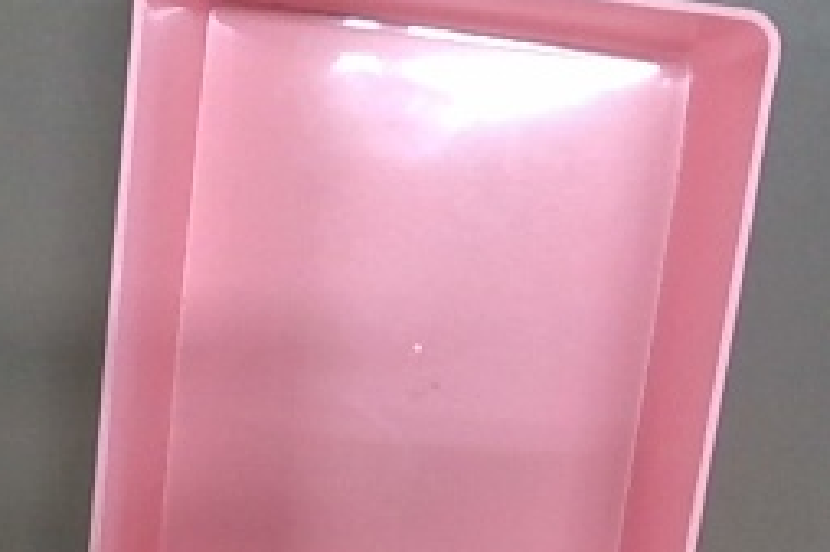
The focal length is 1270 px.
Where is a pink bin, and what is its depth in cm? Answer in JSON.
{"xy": [436, 210], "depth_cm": 57.9}
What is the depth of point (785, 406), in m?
0.593
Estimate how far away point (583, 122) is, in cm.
57.0
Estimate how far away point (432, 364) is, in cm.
59.3
